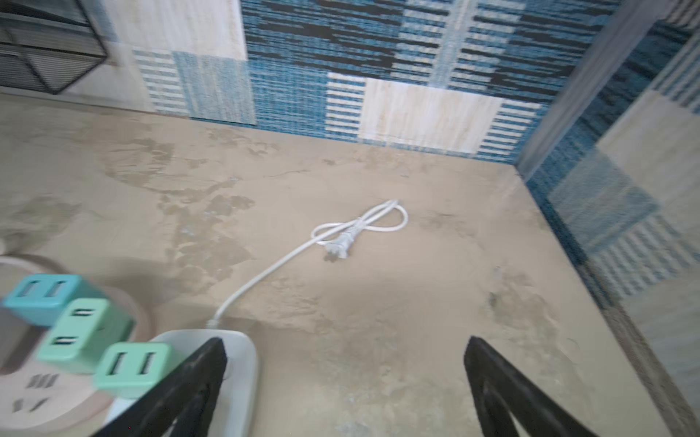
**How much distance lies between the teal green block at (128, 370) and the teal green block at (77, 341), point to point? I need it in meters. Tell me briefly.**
Roughly 0.045 meters.

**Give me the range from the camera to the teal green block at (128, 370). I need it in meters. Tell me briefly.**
Maybe 0.158 meters.

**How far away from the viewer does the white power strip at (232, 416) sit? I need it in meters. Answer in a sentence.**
The white power strip at (232, 416) sits about 0.186 meters away.

